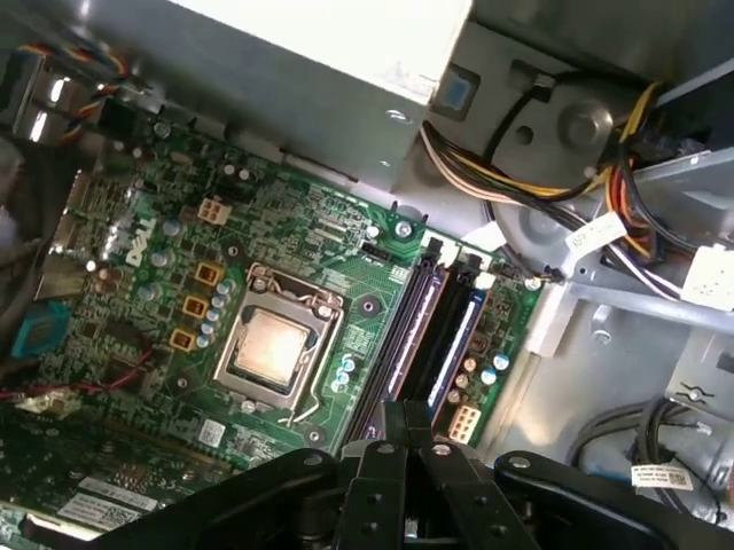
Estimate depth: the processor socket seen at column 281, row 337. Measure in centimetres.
23.2 centimetres
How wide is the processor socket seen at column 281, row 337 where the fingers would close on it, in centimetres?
5.0 centimetres
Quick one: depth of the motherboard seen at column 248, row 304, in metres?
0.232 metres
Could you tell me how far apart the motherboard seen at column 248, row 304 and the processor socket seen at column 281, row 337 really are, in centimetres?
2.4 centimetres
